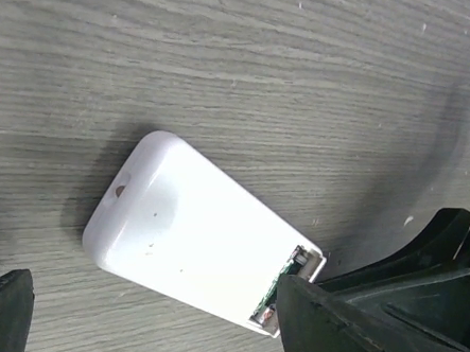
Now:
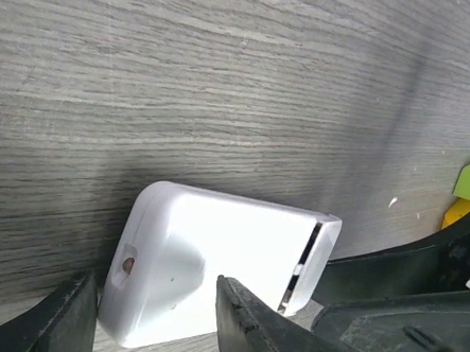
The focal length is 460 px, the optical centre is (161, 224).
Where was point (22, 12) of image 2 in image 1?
[41, 74]
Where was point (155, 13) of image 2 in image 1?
[150, 67]
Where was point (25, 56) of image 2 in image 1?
[43, 106]
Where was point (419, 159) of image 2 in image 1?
[436, 180]
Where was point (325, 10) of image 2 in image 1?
[313, 51]
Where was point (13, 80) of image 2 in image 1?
[34, 124]
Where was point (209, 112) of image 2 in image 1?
[203, 143]
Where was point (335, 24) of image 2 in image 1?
[326, 63]
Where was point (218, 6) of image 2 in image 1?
[206, 57]
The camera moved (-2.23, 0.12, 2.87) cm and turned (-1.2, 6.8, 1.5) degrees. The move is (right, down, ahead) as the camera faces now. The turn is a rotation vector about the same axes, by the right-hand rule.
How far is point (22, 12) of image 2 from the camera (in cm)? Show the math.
Same point in image 1: (41, 74)
Lens distortion: small
Corrected for the turn = (41, 74) rotated by (1.2, -6.8, -1.5) degrees = (-25, 61)
Parallax in y = 61 - 12 = 49 px
Pixels from centre = 61 - 224 = -163 px
Depth = (focal length · move down - pixels from centre · move ahead) / parallax = (460 · 0.12 - (-163) · 2.87) / 49 = (55.2 - (-467.81)) / 49 = 523.01 / 49 = 10.7 cm
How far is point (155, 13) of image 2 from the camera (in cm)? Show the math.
Same point in image 1: (150, 67)
Lens distortion: small
Corrected for the turn = (150, 67) rotated by (1.2, -6.8, -1.5) degrees = (90, 56)
Parallax in x = 90 - 155 = -65 px
Pixels from centre = 90 - 161 = -71 px
Depth = (focal length · move right - pixels from centre · move ahead) / parallax = (460 · (-2.23) - (-71) · 2.87) / (-65) = (-1025.8 - (-203.77)) / (-65) = -822.03 / (-65) = 12.6 cm
